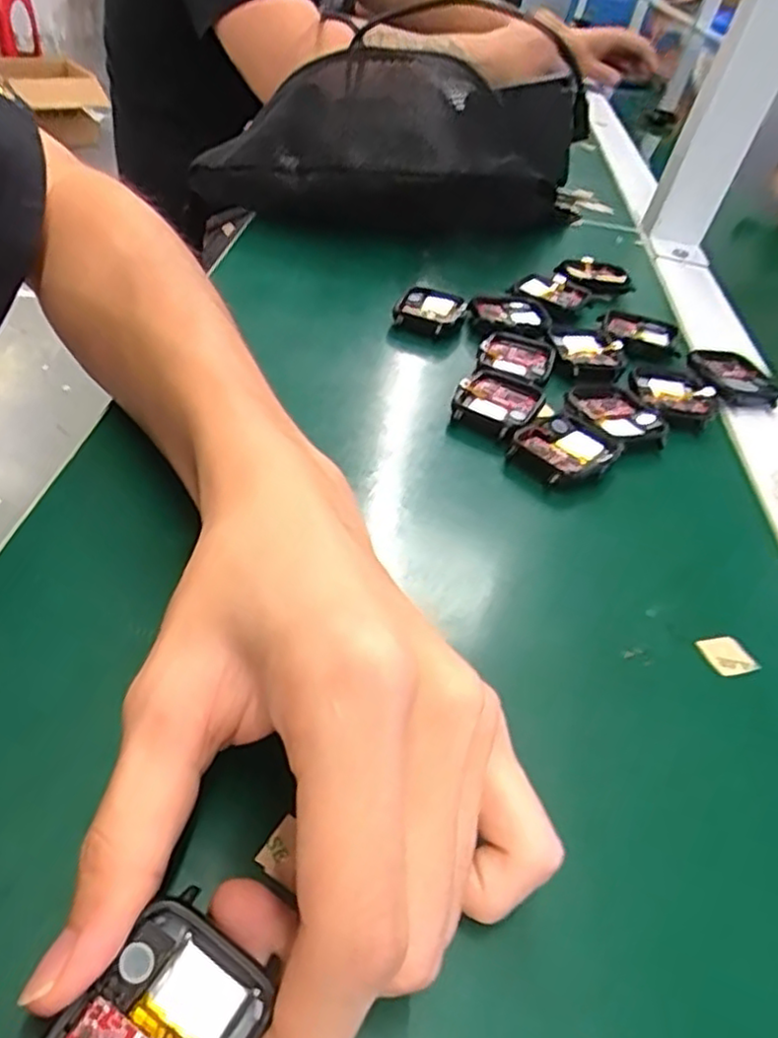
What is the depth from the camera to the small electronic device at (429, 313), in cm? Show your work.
Edge pixels: (396, 302), (462, 323)
True size parallel to the image plane ≈ 4.0 cm
Size in the image = √((462 − 396)² + (323 − 302)²) = 69 px
Focal length ≈ 690 px
Distance from the camera = focal length × true size / size in the image = 690 × 4.0 / 69 = 40.0 cm
